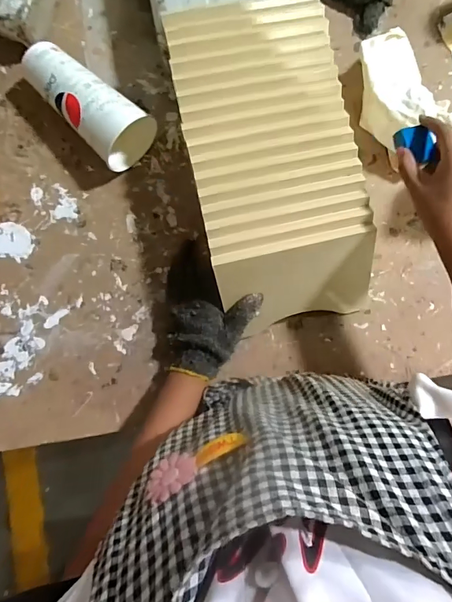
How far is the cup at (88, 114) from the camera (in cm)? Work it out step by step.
Opposite edges: (32, 44), (143, 155)
Physical size ~ 20.3 cm
Size in pixels = sqrt((143 - 32)**2 + (155 - 44)**2) = 157 px
Focal length ~ 400 px
Distance from the camera = focal length * physical size / size in pixels = 400 * 20.3 / 157 = 51.7 cm
